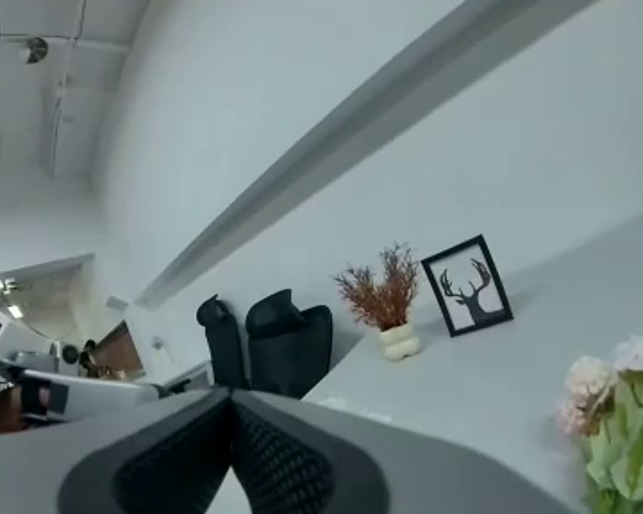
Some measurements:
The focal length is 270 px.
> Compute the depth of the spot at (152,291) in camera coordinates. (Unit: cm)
Approximately 194.6 cm.
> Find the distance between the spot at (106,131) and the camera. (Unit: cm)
Approximately 175.5 cm.
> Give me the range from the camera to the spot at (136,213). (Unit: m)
Approximately 1.680 m.
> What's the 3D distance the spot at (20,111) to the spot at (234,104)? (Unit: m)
Approximately 2.116 m.
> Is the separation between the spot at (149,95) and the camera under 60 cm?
No.
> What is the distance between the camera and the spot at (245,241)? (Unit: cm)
Approximately 137.5 cm.
